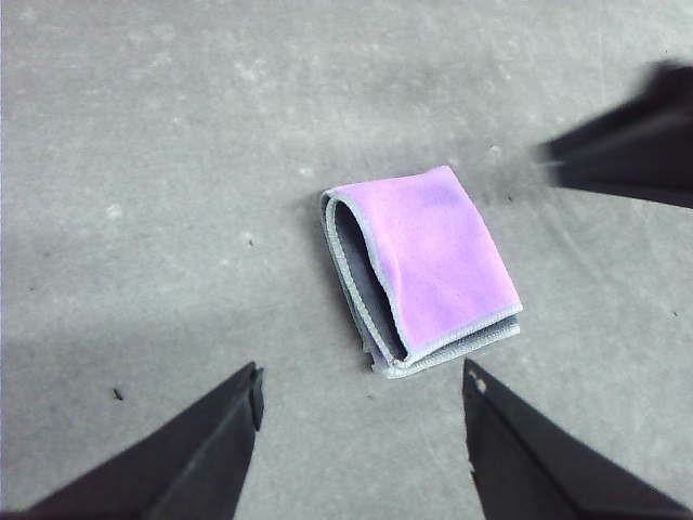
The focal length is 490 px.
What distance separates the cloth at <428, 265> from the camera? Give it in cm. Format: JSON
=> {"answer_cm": 34.0}
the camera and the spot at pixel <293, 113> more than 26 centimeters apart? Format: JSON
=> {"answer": true}
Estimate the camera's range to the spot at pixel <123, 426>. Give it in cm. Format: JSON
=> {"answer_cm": 25.4}
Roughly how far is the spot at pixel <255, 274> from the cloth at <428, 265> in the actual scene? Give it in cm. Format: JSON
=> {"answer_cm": 11.7}
